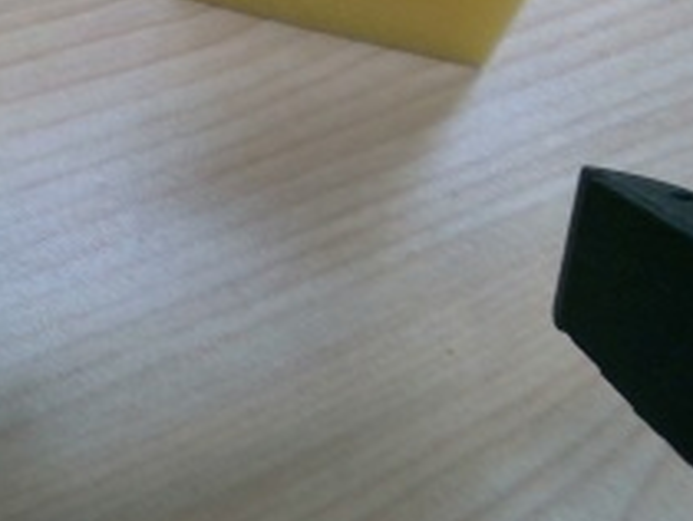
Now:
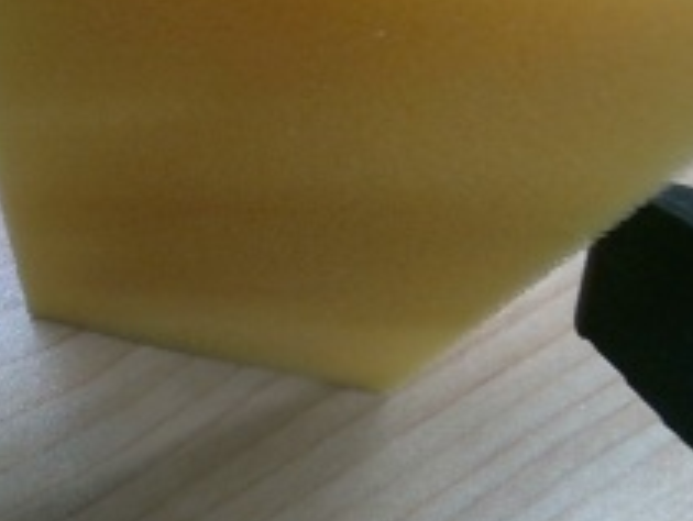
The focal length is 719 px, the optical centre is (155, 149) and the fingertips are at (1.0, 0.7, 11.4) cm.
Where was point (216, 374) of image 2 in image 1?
[328, 47]
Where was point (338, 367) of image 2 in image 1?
[433, 41]
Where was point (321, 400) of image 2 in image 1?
[419, 72]
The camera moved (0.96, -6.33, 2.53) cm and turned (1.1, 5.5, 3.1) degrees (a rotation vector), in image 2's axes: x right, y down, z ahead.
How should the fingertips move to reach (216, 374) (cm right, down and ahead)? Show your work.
Same point in image 1: (328, 47)
Lens distortion: small
Corrected for the turn = (328, 47) rotated by (-1.1, -5.5, -3.1) degrees = (251, 56)
Disparity in y = 56 - 374 = -318 px
Pixels from centre = 56 - 149 = -93 px
Depth = (focal length * move down - pixels from centre * move ahead) / disparity = (719 * (-6.33) - (-93) * 2.53) / (-318) = (-4551.27 - (-235.29)) / (-318) = -4315.98 / (-318) = 13.6 cm
Right of the camera = (x - centre x) * depth / focal length = (216 - 155) * 13.6 / 719 = 1.2 cm
Down from the camera = (y - centre y) * depth / focal length = (374 - 149) * 13.6 / 719 = 4.3 cm
From the fingertips = (right, down, depth) - fingertips = (1.2, 4.3, 13.6) - (1.0, 0.7, 11.4) = (0.2, 3.6, 2.2) cm
Between the fingers? no
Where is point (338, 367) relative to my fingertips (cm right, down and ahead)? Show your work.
Same point in image 1: (433, 41)
Lens distortion: small
Corrected for the turn = (433, 41) rotated by (-1.1, -5.5, -3.1) degrees = (350, 46)
Disparity in y = 46 - 367 = -321 px
Pixels from centre = 46 - 149 = -103 px
Depth = (focal length * move down - pixels from centre * move ahead) / disparity = (719 * (-6.33) - (-103) * 2.53) / (-321) = (-4551.27 - (-260.59)) / (-321) = -4290.68 / (-321) = 13.4 cm
Right of the camera = (x - centre x) * depth / focal length = (338 - 155) * 13.4 / 719 = 3.4 cm
Down from the camera = (y - centre y) * depth / focal length = (367 - 149) * 13.4 / 719 = 4.1 cm
From the fingertips = (right, down, depth) - fingertips = (3.4, 4.1, 13.4) - (1.0, 0.7, 11.4) = (2.4, 3.4, 2.0) cm
Between the fingers? no
